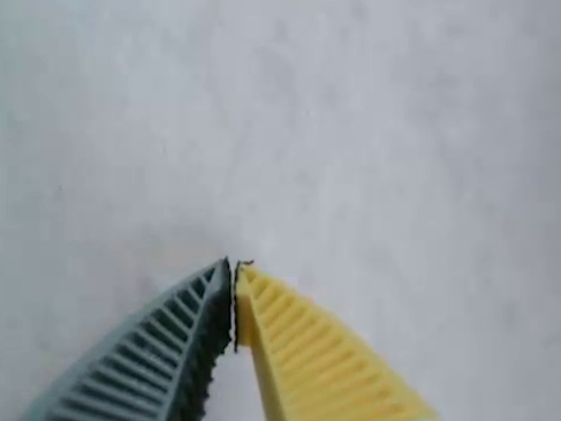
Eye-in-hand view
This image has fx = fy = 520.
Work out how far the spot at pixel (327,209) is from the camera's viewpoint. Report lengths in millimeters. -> approximately 164 millimeters
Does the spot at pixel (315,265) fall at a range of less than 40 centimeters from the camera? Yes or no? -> yes
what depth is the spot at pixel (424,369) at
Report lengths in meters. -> approximately 0.152 meters
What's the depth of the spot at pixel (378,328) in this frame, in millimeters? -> approximately 156 millimeters
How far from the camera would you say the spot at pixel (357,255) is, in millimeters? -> approximately 161 millimeters
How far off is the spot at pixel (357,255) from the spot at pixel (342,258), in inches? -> approximately 0.2 inches
